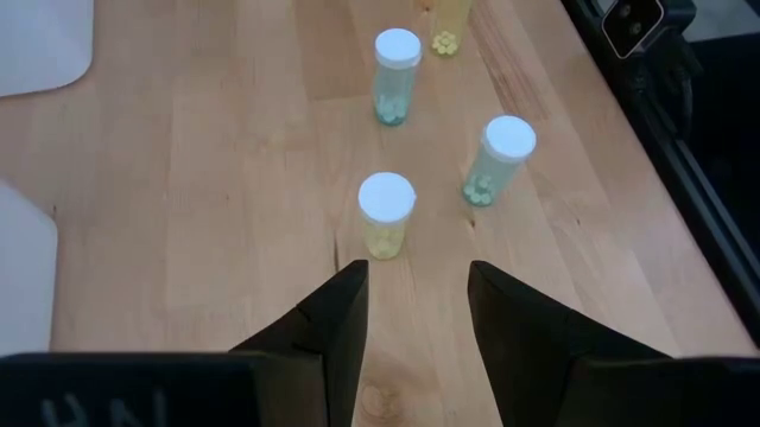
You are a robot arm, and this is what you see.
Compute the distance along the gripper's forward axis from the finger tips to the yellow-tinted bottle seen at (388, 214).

Around 7.5cm

